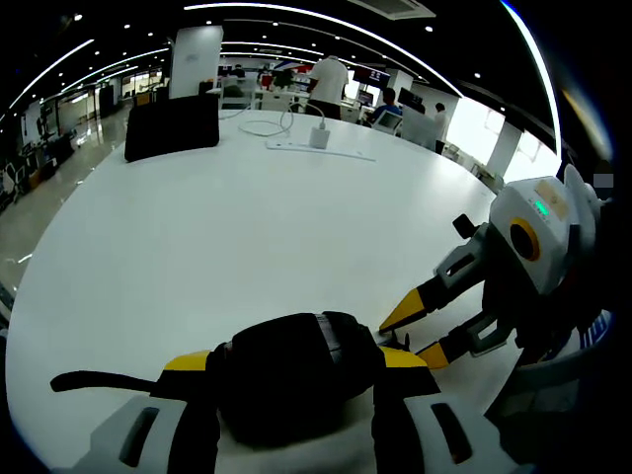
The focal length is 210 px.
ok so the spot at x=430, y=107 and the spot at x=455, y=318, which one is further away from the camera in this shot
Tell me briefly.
The spot at x=430, y=107 is further away.
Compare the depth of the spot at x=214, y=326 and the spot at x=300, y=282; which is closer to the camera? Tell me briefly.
It's the spot at x=214, y=326.
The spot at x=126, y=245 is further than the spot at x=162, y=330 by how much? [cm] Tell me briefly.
4.4 cm.
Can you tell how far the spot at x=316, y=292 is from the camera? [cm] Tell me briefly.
Its depth is about 19.1 cm.
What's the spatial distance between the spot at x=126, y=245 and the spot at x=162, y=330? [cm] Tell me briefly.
Close to 12.0 cm.
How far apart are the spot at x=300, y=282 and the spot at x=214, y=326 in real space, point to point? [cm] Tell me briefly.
That's roughly 8.7 cm.
